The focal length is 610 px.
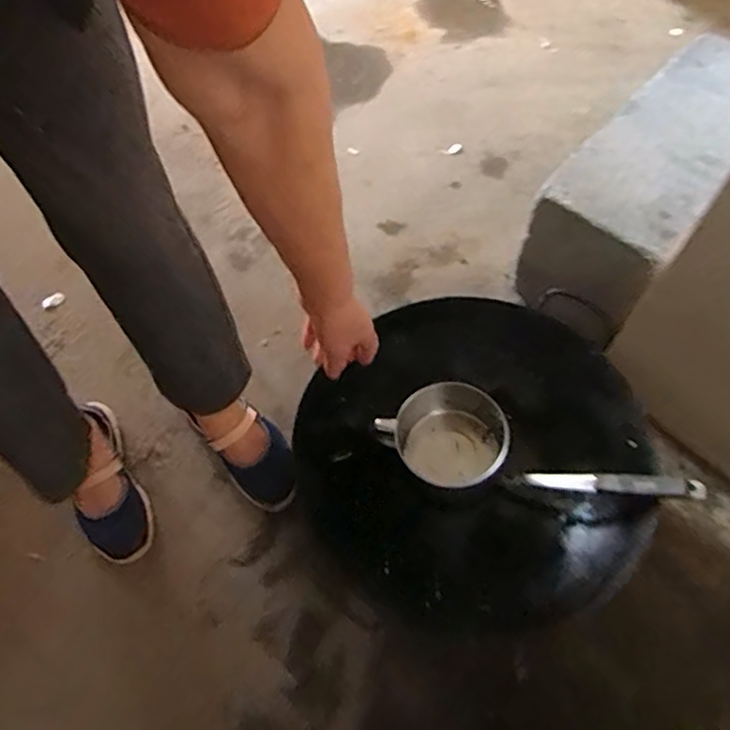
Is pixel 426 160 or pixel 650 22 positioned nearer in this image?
pixel 426 160

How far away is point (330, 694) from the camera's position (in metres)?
0.785

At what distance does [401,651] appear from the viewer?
807mm

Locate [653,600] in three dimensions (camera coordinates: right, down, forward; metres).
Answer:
(0.392, 0.320, 0.831)

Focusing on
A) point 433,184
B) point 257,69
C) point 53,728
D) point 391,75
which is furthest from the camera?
point 391,75

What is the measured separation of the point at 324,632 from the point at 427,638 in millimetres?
138

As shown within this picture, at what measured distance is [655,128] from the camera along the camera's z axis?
89.8 centimetres

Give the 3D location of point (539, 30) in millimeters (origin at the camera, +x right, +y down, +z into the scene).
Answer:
(403, -775, 1416)

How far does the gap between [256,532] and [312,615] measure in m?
0.140

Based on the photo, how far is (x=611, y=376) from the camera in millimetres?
852

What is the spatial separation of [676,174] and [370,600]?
728 millimetres

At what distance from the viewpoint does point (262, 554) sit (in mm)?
869

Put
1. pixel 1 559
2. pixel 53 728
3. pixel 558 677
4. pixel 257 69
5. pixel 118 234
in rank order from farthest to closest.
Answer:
1. pixel 1 559
2. pixel 53 728
3. pixel 558 677
4. pixel 118 234
5. pixel 257 69

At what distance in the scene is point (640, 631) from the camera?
2.663 feet

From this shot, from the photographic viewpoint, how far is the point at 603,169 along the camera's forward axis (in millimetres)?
869

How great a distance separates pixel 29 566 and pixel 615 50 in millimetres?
1586

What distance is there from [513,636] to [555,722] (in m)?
0.103

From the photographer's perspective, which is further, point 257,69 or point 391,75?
point 391,75

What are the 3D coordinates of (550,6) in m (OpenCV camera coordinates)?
(0.448, -0.867, 1.476)

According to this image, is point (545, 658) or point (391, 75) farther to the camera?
point (391, 75)

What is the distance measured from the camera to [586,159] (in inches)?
34.61

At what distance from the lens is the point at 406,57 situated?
4.668 feet

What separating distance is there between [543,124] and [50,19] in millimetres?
1097
